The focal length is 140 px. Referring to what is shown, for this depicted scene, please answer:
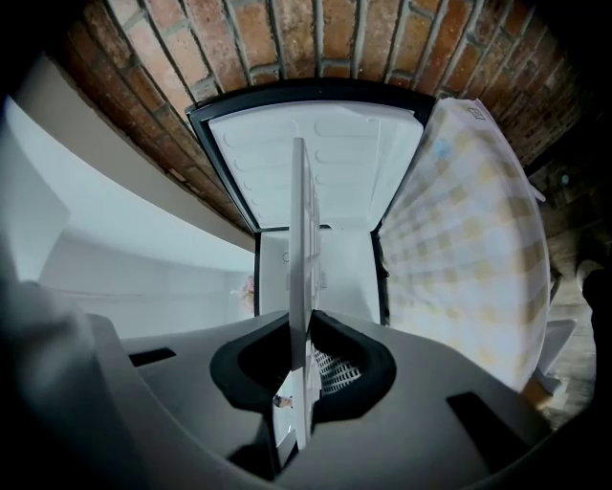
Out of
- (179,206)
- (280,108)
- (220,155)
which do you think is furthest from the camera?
(179,206)

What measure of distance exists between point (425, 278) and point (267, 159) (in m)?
0.511

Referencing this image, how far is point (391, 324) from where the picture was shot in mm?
485

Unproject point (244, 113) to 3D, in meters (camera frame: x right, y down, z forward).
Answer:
(-0.112, -0.230, 0.195)

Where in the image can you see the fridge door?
(321, 164)

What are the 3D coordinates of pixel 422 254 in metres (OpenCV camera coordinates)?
(0.324, 0.033, 0.344)

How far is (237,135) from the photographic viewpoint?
0.234 m

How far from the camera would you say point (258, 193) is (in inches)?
15.82

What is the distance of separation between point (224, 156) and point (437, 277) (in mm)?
588

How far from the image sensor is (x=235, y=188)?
0.365m

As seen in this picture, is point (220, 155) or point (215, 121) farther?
point (220, 155)

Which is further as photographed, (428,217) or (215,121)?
(428,217)

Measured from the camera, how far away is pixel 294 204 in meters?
0.096

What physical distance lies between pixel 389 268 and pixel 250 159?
0.587 meters

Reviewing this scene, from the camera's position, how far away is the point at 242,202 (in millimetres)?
418

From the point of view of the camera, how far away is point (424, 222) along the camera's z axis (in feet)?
1.080

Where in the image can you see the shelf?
[299,287]

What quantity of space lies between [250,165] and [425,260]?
1.698 feet

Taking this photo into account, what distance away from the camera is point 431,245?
0.307m
